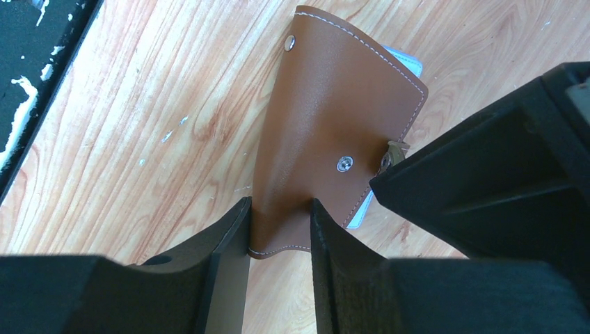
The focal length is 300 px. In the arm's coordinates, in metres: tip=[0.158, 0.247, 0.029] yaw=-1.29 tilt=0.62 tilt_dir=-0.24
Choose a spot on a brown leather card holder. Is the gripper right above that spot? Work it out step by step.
Brown leather card holder: at (349, 97)
Where the gripper would land: (280, 204)
Gap right in the image ≈ 0.029 m
Gap up in the image ≈ 0.052 m
Image right, in the arm's axes = (cos(yaw), sin(yaw)) = (cos(-1.29), sin(-1.29)) = (0.277, -0.961)
Image up, in the arm's axes = (-sin(yaw), cos(yaw)) = (0.961, 0.277)
Move = gap right × image right + gap up × image up = 0.029 × (0.277, -0.961) + 0.052 × (0.961, 0.277) = (0.058, -0.013) m
Goal = tip + move = (0.158, 0.247) + (0.058, -0.013) = (0.216, 0.234) m
Distance to move = √(0.058² + (-0.013)²) = 0.059 m
Lined up (within 0.02 m)? 0.059 ≥ 0.02, so no
